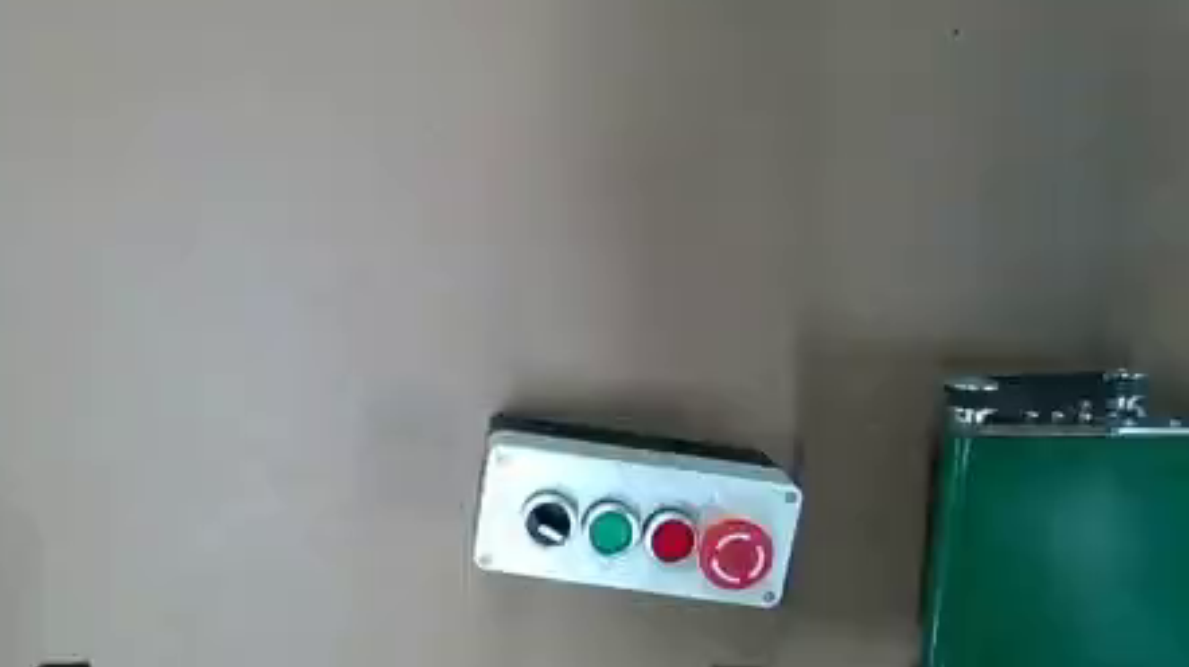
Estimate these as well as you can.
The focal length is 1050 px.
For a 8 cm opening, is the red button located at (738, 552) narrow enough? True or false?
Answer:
true
